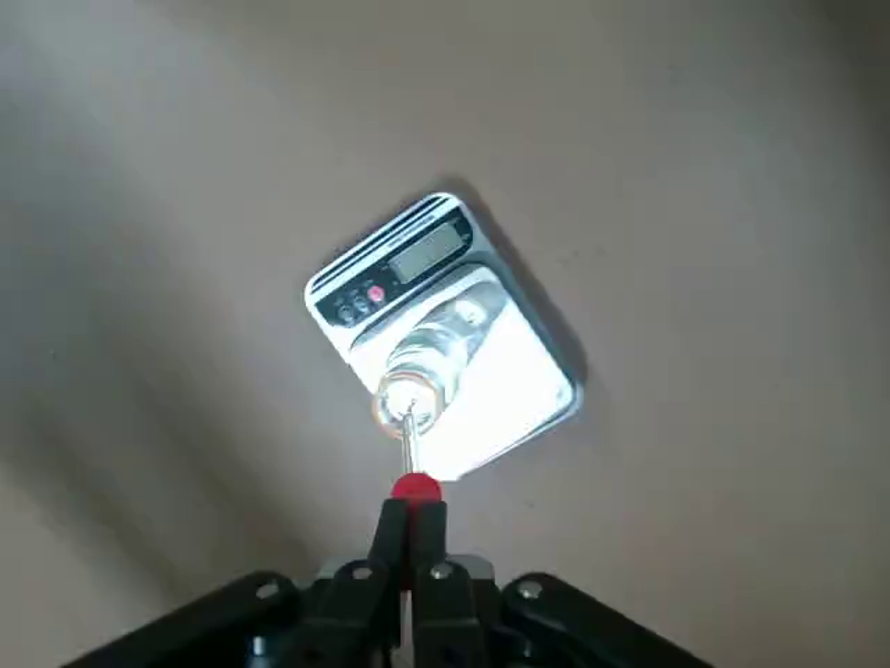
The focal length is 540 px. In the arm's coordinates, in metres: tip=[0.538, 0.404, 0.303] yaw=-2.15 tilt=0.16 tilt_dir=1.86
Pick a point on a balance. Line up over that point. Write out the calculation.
Balance: pixel (422, 306)
Where the gripper would land: (472, 328)
Error right in the image: about -0.040 m
Error up in the image: about 0.013 m
Image right, in the arm's axes = (cos(yaw), sin(yaw)) = (cos(-2.15), sin(-2.15)) = (-0.547, -0.837)
Image up, in the arm's axes = (-sin(yaw), cos(yaw)) = (0.837, -0.547)
Move = error right * image right + error up * image up = -0.040 * (-0.547, -0.837) + 0.013 * (0.837, -0.547) = (0.033, 0.026) m
New position = tip + move = (0.538, 0.404) + (0.033, 0.026) = (0.571, 0.430) m
Distance to move = sqrt(0.033^2 + 0.026^2) = 0.042 m
Lined up already (within 0.02 m)? 0.042 >= 0.02, so no
